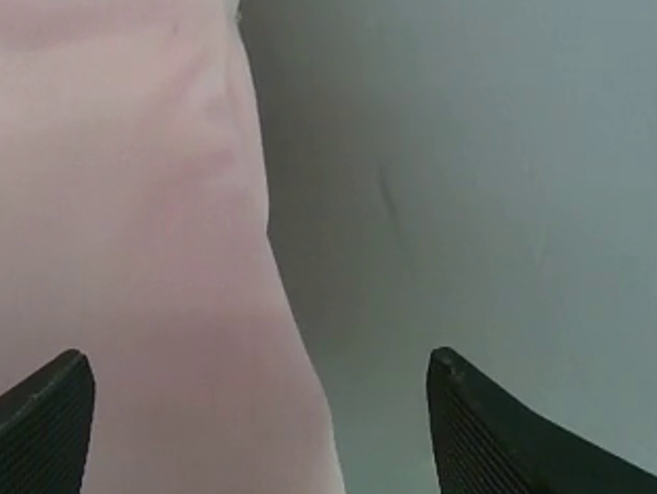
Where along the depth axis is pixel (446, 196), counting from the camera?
24.9 cm
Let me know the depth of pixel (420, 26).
24.1 cm
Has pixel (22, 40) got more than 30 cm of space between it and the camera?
Nope
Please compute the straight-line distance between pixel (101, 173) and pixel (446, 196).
10.4 cm
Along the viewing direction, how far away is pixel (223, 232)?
21.1 cm
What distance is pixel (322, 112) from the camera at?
28.1 cm
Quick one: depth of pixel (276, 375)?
19.9 cm
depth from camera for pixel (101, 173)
19.6 cm
